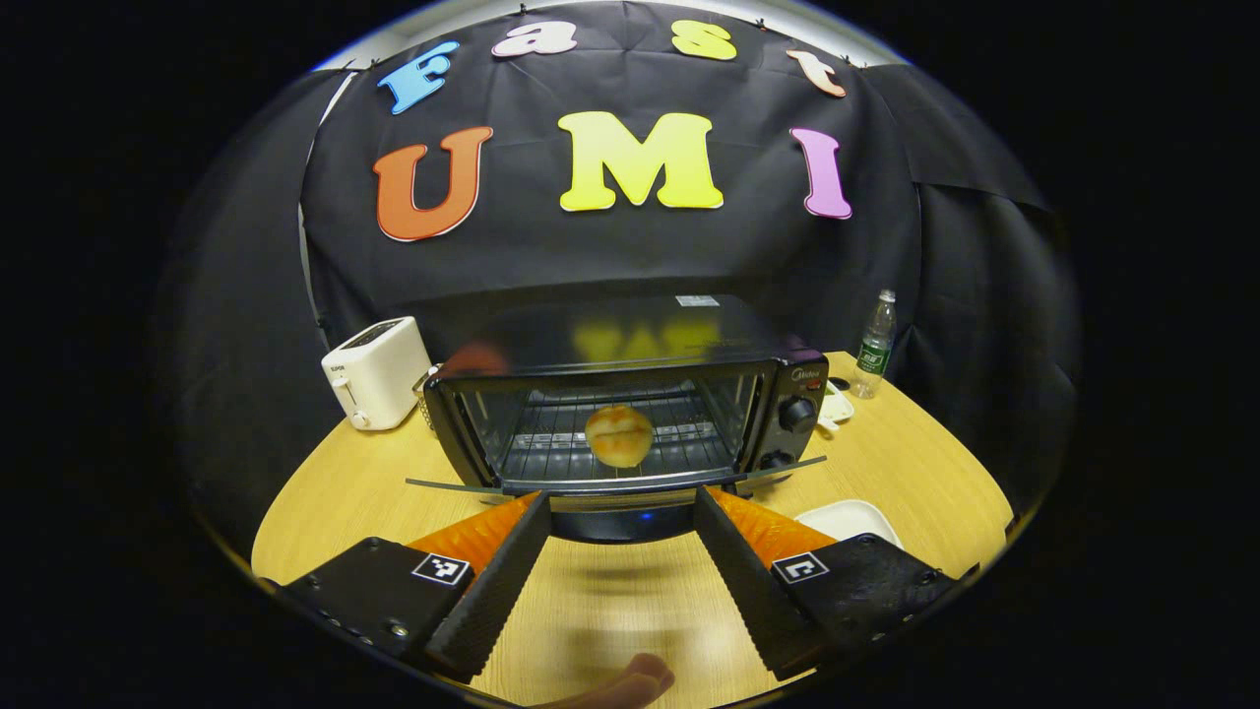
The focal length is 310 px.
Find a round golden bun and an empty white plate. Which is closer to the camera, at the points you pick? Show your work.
Round golden bun: pixel (618, 435), depth ≈ 28.3 cm
Empty white plate: pixel (848, 514), depth ≈ 23.9 cm
Comparison: 23.9 < 28.3
Answer: empty white plate
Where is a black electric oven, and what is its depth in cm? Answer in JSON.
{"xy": [630, 335], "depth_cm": 26.5}
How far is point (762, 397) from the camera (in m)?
0.23
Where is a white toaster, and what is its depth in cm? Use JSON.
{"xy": [379, 372], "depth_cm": 36.7}
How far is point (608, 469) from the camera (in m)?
0.30
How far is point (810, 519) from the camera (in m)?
0.25
